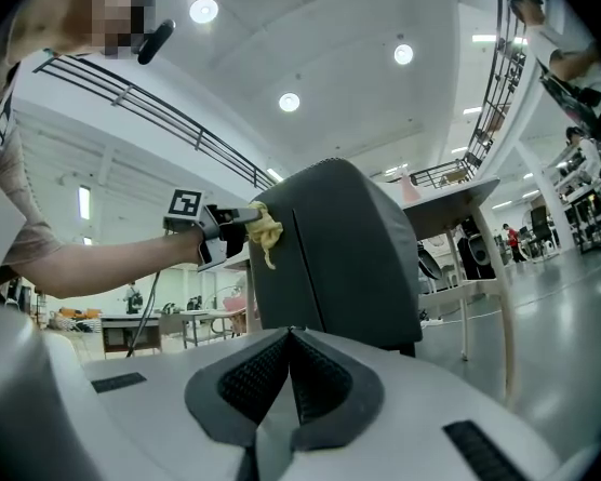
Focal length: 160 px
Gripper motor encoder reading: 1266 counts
Given the surface at (355, 231) and the surface at (366, 154), return the one closer to the camera.
The surface at (355, 231).
How far does the surface at (363, 255) lie from the point of view of this shot in centimeters?
About 28.8 cm.
How far away from the viewer does the chair at pixel (346, 252) sit in centimeters?
About 30.2 cm.
I want to know how far the surface at (264, 310) is from the chair at pixel (346, 252). Give it in centimeters.
About 25.5 cm.
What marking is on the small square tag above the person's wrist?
A black and white square code
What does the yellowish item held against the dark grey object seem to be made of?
Soft fabric
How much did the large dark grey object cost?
Can't tell from the photo
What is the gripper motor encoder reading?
1266 counts
